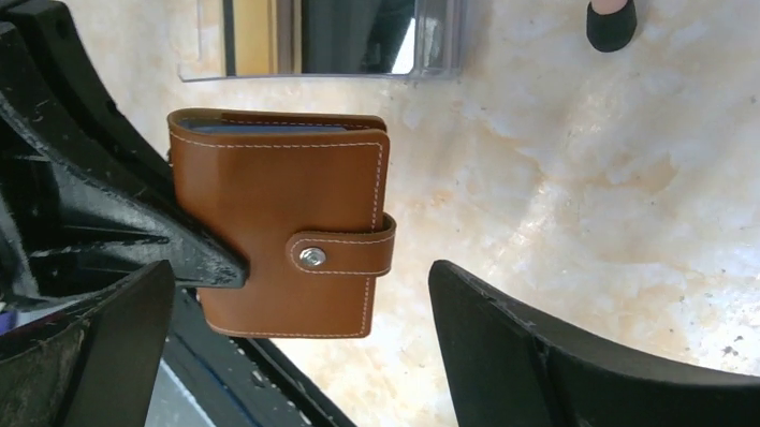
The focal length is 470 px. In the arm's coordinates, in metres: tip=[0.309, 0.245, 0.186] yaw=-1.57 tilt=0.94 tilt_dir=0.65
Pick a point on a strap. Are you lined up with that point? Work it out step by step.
Strap: pixel (347, 253)
Spot straight below the gripper: (352, 250)
Offset right in the image ≈ -0.002 m
Offset up in the image ≈ -0.001 m
Image right, in the arm's axes = (cos(yaw), sin(yaw)) = (cos(-1.57), sin(-1.57)) = (0.001, -1.000)
Image up, in the arm's axes = (-sin(yaw), cos(yaw)) = (1.000, 0.001)
Move = offset right × image right + offset up × image up = -0.002 × (0.001, -1.000) + (-0.001) × (1.000, 0.001) = (-0.001, 0.002) m
New position = tip + move = (0.309, 0.245) + (-0.001, 0.002) = (0.308, 0.247) m
Length of the move = √((-0.001)² + 0.002²) = 0.002 m
Lined up (within 0.02 m)? 0.002 < 0.02, so yes
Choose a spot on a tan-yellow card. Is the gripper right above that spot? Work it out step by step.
Tan-yellow card: pixel (261, 9)
Spot straight below the gripper: (352, 250)
Offset right in the image ≈ -0.156 m
Offset up in the image ≈ 0.127 m
Image right, in the arm's axes = (cos(yaw), sin(yaw)) = (cos(-1.57), sin(-1.57)) = (0.001, -1.000)
Image up, in the arm's axes = (-sin(yaw), cos(yaw)) = (1.000, 0.001)
Move = offset right × image right + offset up × image up = -0.156 × (0.001, -1.000) + 0.127 × (1.000, 0.001) = (0.127, 0.156) m
New position = tip + move = (0.309, 0.245) + (0.127, 0.156) = (0.436, 0.401) m
Length of the move = √(0.127² + 0.156²) = 0.201 m
Lined up (within 0.02 m)? 0.201 ≥ 0.02, so no
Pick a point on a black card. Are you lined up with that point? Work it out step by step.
Black card: pixel (357, 3)
Spot straight below the gripper: (352, 250)
Offset right in the image ≈ -0.075 m
Offset up in the image ≈ 0.119 m
Image right, in the arm's axes = (cos(yaw), sin(yaw)) = (cos(-1.57), sin(-1.57)) = (0.001, -1.000)
Image up, in the arm's axes = (-sin(yaw), cos(yaw)) = (1.000, 0.001)
Move = offset right × image right + offset up × image up = -0.075 × (0.001, -1.000) + 0.119 × (1.000, 0.001) = (0.119, 0.075) m
New position = tip + move = (0.309, 0.245) + (0.119, 0.075) = (0.428, 0.320) m
Length of the move = √(0.119² + 0.075²) = 0.141 m
Lined up (within 0.02 m)? 0.141 ≥ 0.02, so no
